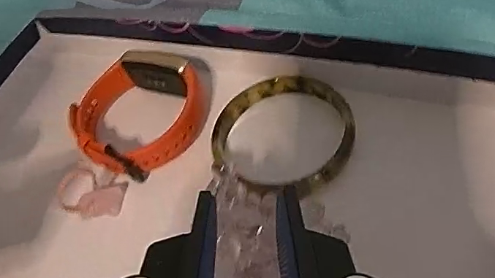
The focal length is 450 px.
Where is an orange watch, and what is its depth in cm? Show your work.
Pixel: (140, 68)
Opposite edges: (91, 161), (192, 67)
Apparent size = √((192 − 91)² + (161 − 67)²) = 138 px
Physical size ≈ 6.5 cm
Distance from the camera = focal length × physical size ÷ apparent size = 450 × 6.5 ÷ 138 = 21.2 cm
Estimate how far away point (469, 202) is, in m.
0.149
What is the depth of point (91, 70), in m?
0.262
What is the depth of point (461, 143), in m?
0.166
